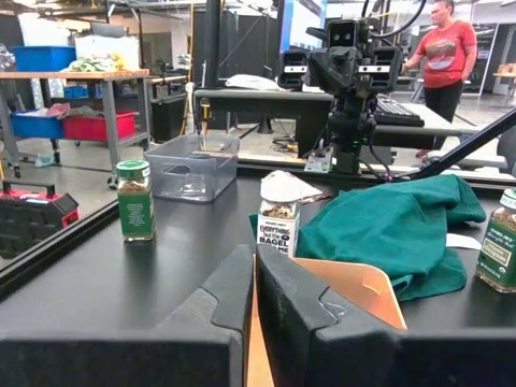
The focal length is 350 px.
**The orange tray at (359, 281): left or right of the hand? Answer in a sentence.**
Relative to the gripper, the orange tray is on the right.

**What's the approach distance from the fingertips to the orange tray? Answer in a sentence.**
Ignoring sideways offset, the orange tray is ahead of the fingertips along the tool axis by 6.5 inches.

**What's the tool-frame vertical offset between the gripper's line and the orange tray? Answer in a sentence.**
In the end effector's frame, the orange tray's up/down displacement from the approach line is 4.7 inches down.

